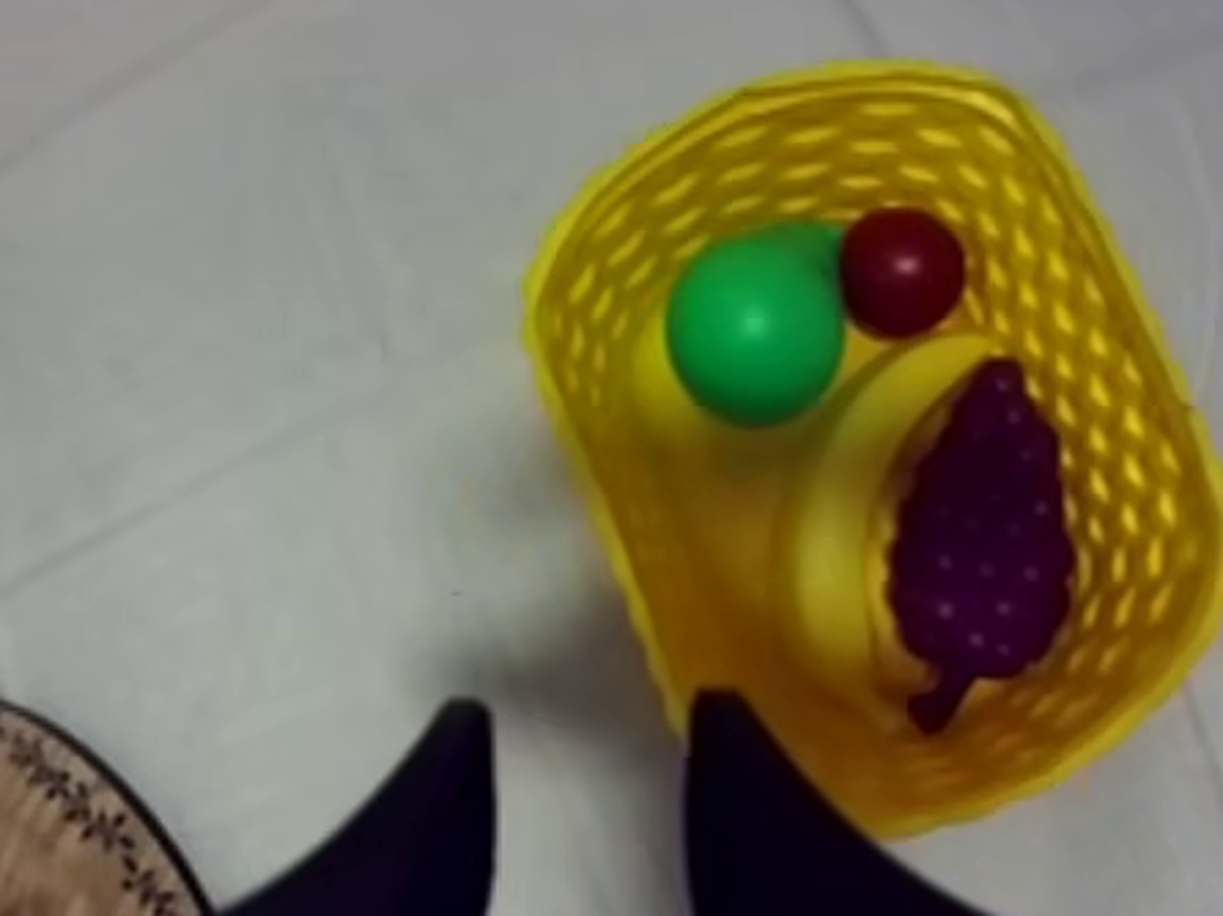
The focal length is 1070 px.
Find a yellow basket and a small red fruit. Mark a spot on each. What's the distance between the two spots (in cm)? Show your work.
Yellow basket: at (834, 141), depth ≈ 34.1 cm
Small red fruit: at (898, 256), depth ≈ 36.0 cm
Difference in the image plane ≈ 4.3 cm
Depth difference = 36.0 - 34.1 = 1.9 cm
Straight-line distance = sqrt(difference in the image plane^2 + depth difference^2) = sqrt(4.3^2 + 1.9^2) = 4.7 cm
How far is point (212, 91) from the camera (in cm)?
44.0
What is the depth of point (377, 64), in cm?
43.3
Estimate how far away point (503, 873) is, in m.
0.384
